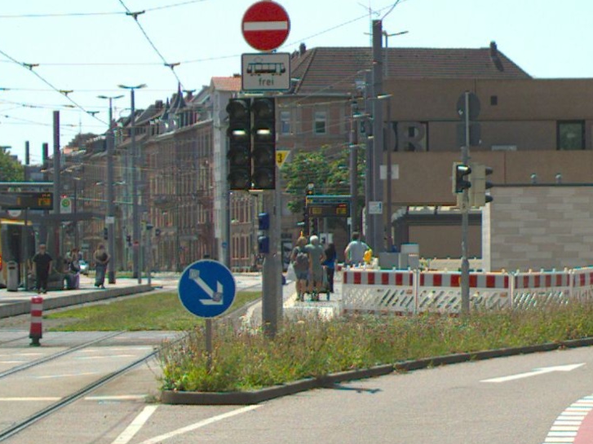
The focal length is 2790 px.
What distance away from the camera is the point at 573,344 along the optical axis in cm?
4046

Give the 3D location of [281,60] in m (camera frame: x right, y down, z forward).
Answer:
(-0.17, -1.87, 32.67)

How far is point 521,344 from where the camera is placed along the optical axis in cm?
3869

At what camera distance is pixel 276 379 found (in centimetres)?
2896

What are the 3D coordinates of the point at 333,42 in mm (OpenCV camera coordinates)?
(424, -2073, 32554)

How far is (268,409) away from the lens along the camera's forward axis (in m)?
27.2

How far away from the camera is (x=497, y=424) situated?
25.6m

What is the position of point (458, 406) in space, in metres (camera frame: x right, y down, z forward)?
(1.63, 1.83, 27.90)

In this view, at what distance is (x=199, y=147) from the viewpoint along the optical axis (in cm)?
2851

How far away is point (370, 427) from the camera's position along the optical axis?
983 inches

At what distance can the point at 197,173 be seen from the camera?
1118 inches

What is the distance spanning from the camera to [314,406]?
27.6 metres

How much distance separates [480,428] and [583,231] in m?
39.3
